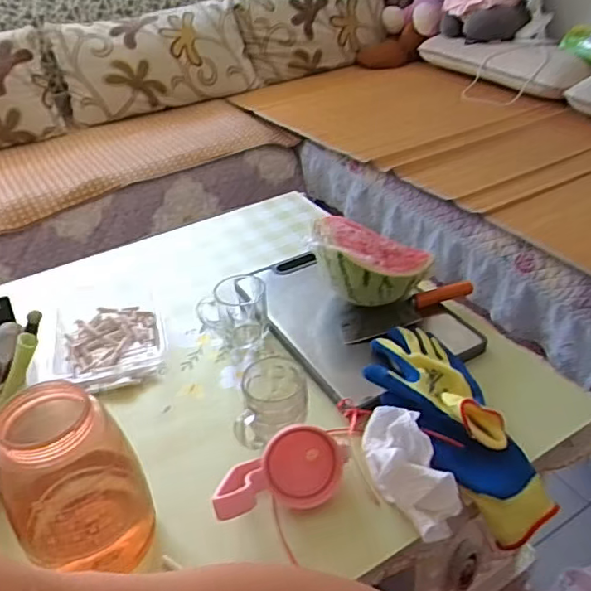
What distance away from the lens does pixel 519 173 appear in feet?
4.695

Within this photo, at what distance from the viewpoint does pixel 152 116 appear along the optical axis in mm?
1971

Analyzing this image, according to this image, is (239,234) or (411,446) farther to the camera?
(239,234)

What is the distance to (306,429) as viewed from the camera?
25.42 inches

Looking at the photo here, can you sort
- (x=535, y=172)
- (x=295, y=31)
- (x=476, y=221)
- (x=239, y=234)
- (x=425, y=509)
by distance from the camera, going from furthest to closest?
(x=295, y=31), (x=535, y=172), (x=476, y=221), (x=239, y=234), (x=425, y=509)

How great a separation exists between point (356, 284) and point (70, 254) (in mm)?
920

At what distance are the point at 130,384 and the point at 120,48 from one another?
144.6cm

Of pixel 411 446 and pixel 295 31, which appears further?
pixel 295 31

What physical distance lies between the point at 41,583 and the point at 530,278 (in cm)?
114.9

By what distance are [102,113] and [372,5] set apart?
1183 millimetres

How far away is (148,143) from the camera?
5.672 feet

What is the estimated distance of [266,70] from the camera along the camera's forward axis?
2.095 metres

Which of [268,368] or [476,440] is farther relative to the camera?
[268,368]

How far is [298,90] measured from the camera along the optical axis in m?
2.068

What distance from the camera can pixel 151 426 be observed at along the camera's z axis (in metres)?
0.763

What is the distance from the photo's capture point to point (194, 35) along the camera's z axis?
1.999 meters

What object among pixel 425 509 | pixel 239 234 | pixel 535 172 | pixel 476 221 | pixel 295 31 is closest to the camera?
pixel 425 509

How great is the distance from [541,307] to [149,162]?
106.6 centimetres

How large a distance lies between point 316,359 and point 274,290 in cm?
13.6

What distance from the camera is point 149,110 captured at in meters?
1.940

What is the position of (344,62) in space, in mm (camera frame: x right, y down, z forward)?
(191, -912, 2269)

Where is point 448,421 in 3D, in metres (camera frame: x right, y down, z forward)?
(0.180, 0.148, 0.685)

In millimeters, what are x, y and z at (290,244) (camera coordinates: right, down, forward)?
(-9, -94, 1076)
